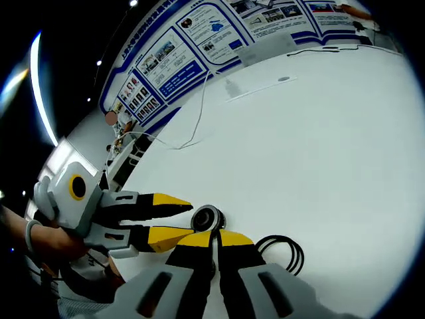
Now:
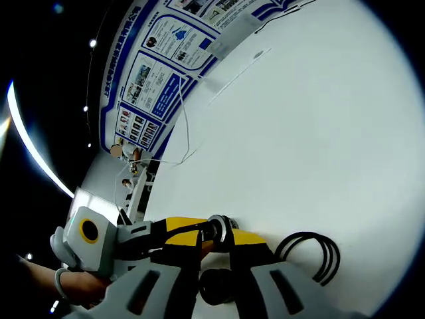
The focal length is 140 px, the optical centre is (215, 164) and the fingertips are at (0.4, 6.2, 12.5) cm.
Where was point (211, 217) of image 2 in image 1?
[204, 206]
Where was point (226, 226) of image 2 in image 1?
[218, 217]
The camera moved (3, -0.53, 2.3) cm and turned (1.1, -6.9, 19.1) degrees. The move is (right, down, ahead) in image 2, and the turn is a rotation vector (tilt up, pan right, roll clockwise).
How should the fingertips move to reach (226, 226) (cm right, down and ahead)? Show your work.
Same point in image 1: (218, 217)
Lens distortion: small
With the camera's turn undone = (218, 217) rotated by (-1.1, 6.9, -19.1) degrees = (253, 214)
Disparity in x = 253 − 226 = 27 px
Pixels from centre = 253 − 215 = 38 px
Depth = (focal length × move right − pixels from centre × move ahead) / disparity = (140 × 3 − 38 × 2.3) / 27 = (420 − 87.4) / 27 = 332.6 / 27 = 12.3 cm
Right of the camera ≈ 1.1 cm
Down from the camera ≈ 5.9 cm
Offset = (right, down, depth) − fingertips = (1.1, 5.9, 12.3) − (0.4, 6.2, 12.5) = (0.7, -0.3, -0.2) cm
Would the fingertips close on that exact spot? yes
